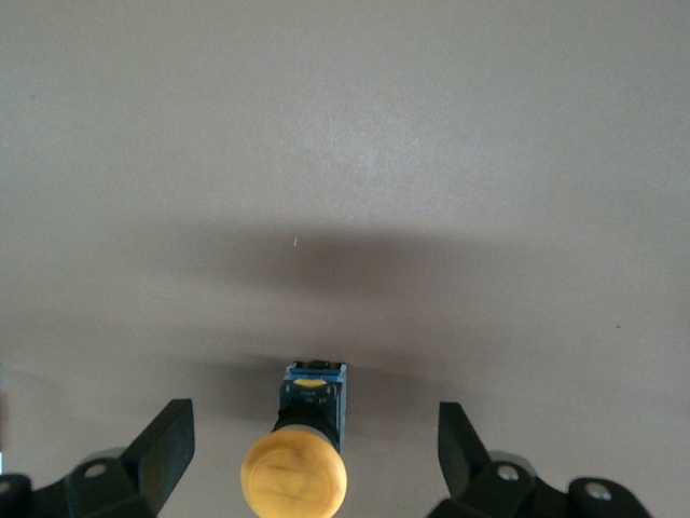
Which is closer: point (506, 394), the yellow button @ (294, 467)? the yellow button @ (294, 467)
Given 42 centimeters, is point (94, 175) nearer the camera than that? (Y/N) Y.
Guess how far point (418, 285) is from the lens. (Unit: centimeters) 21.5 centimeters.
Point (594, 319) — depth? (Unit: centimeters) The camera is 21.3 centimeters from point (594, 319).
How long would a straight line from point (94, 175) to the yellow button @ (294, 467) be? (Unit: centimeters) Close to 17.8 centimeters.
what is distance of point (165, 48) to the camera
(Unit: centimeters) Maybe 20.6 centimeters.
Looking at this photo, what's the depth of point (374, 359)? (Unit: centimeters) That's 22.2 centimeters.
